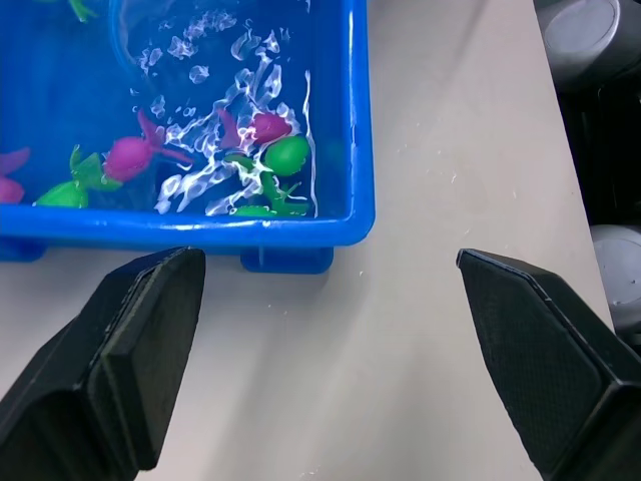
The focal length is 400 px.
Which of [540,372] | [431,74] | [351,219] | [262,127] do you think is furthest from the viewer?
[431,74]

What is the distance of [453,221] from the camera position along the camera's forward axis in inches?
9.66

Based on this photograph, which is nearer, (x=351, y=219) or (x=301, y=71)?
(x=351, y=219)

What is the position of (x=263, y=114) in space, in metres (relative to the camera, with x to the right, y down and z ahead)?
(-0.030, -0.066, 0.204)

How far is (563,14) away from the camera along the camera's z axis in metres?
0.37

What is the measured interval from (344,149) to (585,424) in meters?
0.12

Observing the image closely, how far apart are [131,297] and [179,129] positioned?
0.508ft

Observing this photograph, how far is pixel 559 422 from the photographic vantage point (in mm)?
62

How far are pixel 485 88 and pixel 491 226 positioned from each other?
0.10 m

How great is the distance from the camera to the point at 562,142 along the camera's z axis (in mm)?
270

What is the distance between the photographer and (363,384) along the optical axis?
20.8 cm

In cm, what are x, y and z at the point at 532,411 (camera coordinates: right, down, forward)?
(3.7, 3.0, 6.9)

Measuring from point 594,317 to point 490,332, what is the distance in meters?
0.02

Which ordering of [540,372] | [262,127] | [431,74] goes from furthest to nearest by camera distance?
[431,74] > [262,127] > [540,372]

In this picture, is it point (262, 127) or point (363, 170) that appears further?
point (262, 127)

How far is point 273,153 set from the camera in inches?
7.67

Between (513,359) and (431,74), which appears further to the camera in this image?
(431,74)

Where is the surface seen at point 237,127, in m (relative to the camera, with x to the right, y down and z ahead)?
(-0.043, -0.058, 0.201)

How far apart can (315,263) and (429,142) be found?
0.394 feet

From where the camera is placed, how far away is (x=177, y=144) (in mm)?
197

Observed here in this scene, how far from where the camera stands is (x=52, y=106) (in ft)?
0.66

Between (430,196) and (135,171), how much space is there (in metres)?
0.17

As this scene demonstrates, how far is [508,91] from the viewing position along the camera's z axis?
27.9 cm
